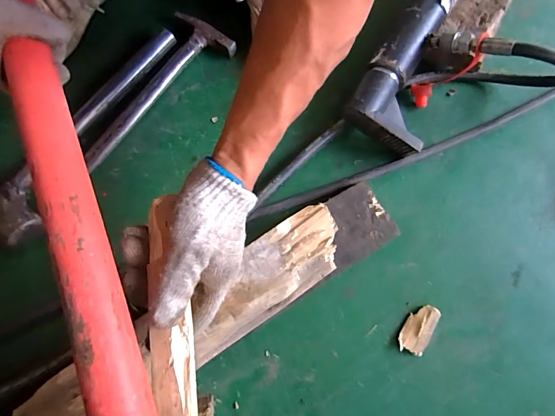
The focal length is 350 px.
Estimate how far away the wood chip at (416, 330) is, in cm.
39.7
